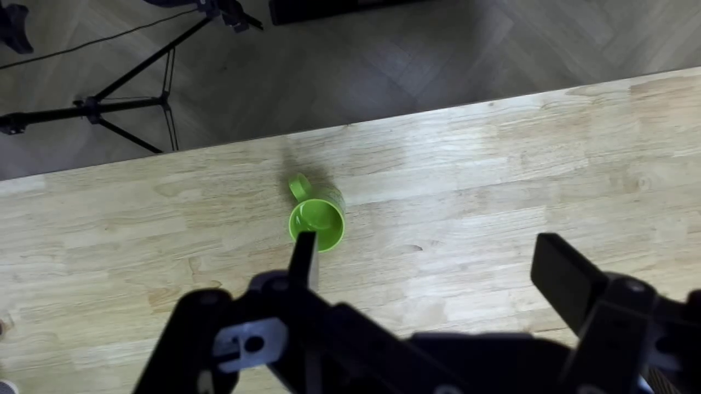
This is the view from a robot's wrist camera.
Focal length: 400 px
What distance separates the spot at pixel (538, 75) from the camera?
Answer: That's 1289 mm.
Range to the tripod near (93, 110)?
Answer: About 919 mm from the camera.
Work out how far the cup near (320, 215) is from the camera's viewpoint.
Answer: 686 mm.
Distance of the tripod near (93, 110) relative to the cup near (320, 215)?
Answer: The distance is about 629 mm.
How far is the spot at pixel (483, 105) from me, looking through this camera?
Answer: 644 mm.
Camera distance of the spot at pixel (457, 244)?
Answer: Close to 713 mm.
